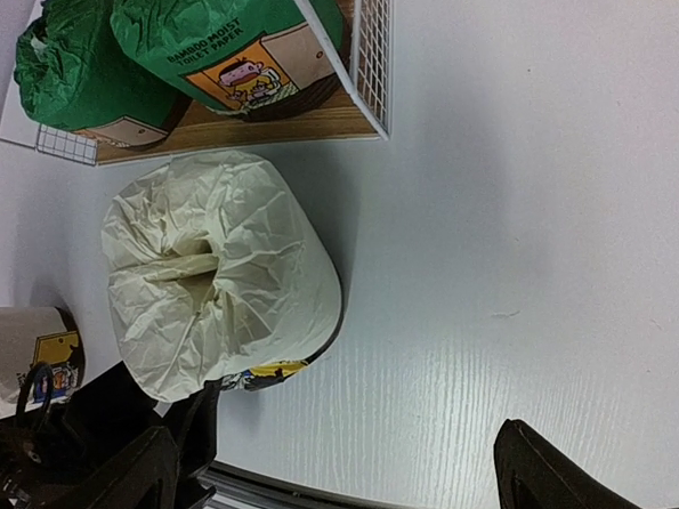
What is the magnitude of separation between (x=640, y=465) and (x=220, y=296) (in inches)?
11.56

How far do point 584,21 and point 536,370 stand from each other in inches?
9.75

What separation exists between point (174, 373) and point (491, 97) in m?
0.245

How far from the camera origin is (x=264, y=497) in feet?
0.903

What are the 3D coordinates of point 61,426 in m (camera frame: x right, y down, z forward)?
(-0.160, 0.099, 0.172)

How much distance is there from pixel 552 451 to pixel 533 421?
17.9 centimetres

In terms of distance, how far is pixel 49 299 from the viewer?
0.379 m

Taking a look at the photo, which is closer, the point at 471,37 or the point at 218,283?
the point at 218,283

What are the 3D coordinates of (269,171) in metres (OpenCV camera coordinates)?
(-0.029, -0.035, 0.162)

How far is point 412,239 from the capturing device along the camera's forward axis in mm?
250

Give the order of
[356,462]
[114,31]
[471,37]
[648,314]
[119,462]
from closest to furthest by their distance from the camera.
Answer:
[119,462]
[114,31]
[648,314]
[471,37]
[356,462]

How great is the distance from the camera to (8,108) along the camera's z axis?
17.78 inches

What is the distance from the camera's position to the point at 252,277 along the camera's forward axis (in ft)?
0.495

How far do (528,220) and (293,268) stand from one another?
0.155 m

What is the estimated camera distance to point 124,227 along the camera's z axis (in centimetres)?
15.8

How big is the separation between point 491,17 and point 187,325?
0.276 meters

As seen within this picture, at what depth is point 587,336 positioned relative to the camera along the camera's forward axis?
212 millimetres

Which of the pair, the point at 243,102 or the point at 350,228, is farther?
the point at 350,228

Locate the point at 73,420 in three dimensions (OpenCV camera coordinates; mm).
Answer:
(-149, 93, 171)

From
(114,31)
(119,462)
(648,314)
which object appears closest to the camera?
(119,462)

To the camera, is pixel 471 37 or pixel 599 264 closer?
pixel 599 264

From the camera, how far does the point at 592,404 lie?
0.208m

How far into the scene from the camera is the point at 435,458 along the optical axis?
0.240m
